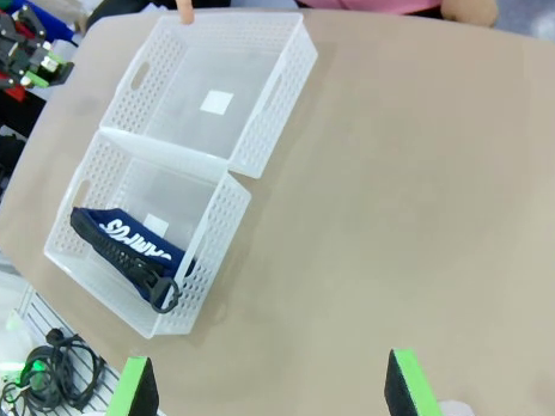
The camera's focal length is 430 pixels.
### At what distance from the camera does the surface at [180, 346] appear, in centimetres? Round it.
52

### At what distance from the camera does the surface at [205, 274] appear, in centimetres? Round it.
51

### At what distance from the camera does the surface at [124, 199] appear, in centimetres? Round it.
66

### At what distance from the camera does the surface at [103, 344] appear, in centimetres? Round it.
59

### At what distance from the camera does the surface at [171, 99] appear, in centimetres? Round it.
68

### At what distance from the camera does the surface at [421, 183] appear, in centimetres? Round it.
44

